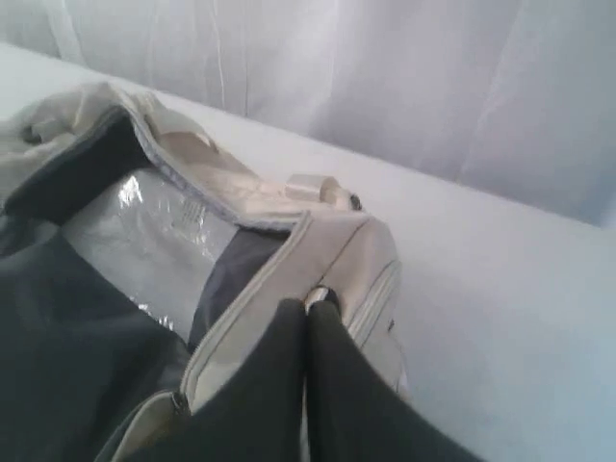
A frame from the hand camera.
How far into the scene is the spot at pixel (461, 298), counting from the camera?

23.7 inches

Which lies at a shorter distance from the camera: the spot at pixel (556, 230) or the spot at pixel (155, 348)?

the spot at pixel (155, 348)

Now find how far the spot at pixel (607, 295) is from the spot at pixel (536, 254).

3.8 inches

depth of the spot at pixel (519, 273)

25.1 inches

Which is farther from the spot the photo was taken from, the spot at pixel (536, 254) or the spot at pixel (120, 215)?

the spot at pixel (536, 254)

camera to the spot at pixel (607, 295) distance pls

24.5 inches

What's the distance between the spot at pixel (461, 298) and the spot at pixel (519, 273)?

3.9 inches

